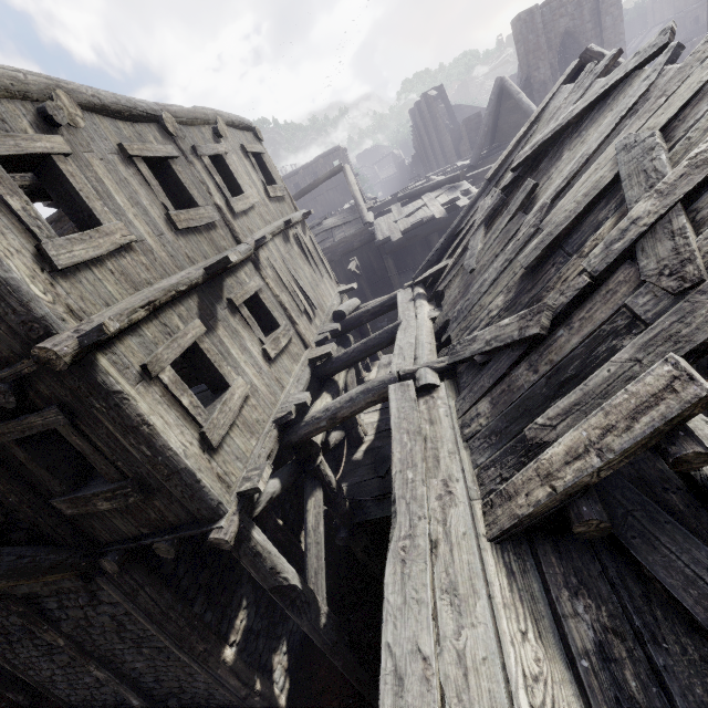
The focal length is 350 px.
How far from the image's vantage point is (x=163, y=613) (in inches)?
220

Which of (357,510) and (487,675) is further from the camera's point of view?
(357,510)

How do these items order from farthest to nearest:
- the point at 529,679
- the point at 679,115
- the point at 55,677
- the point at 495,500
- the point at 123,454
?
the point at 55,677, the point at 123,454, the point at 679,115, the point at 495,500, the point at 529,679

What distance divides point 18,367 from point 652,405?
18.1 ft

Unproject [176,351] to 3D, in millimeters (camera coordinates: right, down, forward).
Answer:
(-2418, -38, 4820)

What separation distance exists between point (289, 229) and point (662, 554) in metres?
10.0

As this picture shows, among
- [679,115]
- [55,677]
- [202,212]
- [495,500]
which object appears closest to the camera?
[495,500]

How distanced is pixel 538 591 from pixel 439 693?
0.94 metres

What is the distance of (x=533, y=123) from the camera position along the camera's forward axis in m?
7.26

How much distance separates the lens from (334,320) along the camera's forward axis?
1015 centimetres

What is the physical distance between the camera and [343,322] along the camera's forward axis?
1008 cm

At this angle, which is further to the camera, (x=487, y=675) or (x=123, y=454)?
(x=123, y=454)

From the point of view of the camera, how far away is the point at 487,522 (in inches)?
122

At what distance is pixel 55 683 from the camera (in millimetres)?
7547

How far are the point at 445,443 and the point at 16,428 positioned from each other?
4976 mm

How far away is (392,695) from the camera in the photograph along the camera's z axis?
90.6 inches

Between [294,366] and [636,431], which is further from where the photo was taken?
[294,366]

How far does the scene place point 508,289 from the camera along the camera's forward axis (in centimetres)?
485

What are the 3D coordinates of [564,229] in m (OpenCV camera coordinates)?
(2.45, -1.45, 4.12)

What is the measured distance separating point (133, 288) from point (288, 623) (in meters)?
7.72

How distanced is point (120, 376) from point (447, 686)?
4.11 metres

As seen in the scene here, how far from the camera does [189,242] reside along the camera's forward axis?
6086 millimetres

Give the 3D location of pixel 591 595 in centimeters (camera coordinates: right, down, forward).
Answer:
(161, 164, 240)
